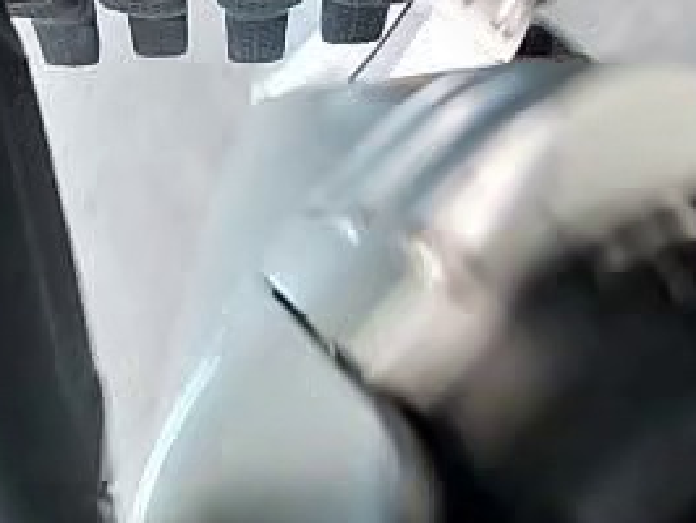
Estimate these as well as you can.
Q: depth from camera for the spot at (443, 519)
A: I'd estimate 70 mm.
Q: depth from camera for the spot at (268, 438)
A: I'd estimate 79 mm.
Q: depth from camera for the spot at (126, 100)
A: I'd estimate 707 mm.
